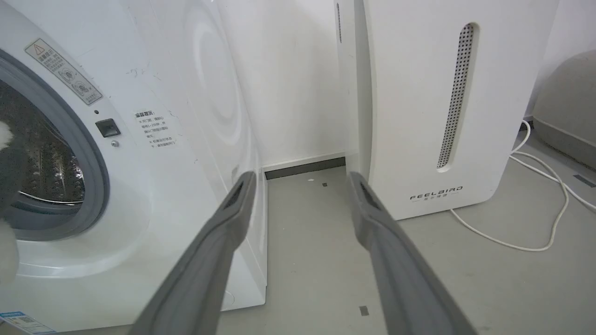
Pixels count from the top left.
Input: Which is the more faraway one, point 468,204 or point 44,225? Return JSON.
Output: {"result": "point 468,204"}
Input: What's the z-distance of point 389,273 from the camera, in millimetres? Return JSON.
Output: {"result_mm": 68}
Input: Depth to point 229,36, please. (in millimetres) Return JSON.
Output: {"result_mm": 693}
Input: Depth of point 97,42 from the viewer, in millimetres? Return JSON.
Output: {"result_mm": 220}
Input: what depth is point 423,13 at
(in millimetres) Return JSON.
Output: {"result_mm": 370}
